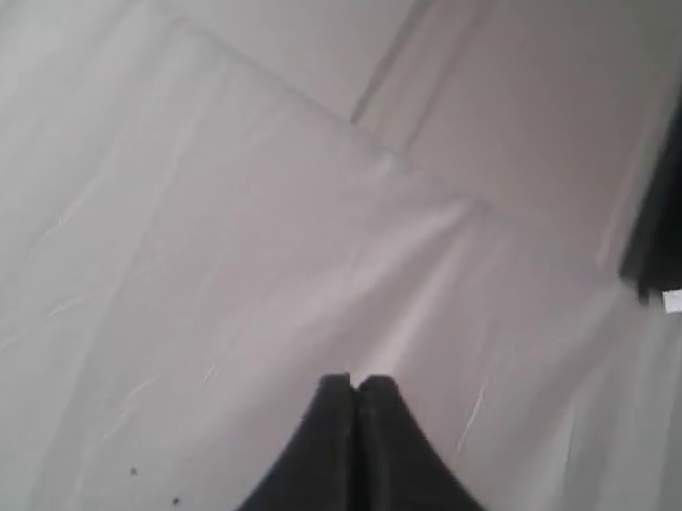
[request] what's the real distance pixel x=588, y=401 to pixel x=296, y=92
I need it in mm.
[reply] Looks like 282 mm.
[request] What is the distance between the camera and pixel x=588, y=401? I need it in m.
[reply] 0.457 m, roughly.
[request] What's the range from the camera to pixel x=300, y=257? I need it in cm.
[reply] I'd say 40.6 cm.
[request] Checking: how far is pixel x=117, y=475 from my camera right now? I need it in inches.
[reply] It's about 13.7 in away.
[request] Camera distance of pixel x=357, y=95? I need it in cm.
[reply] Looks like 47.1 cm.
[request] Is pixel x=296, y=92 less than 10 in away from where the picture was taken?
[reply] no
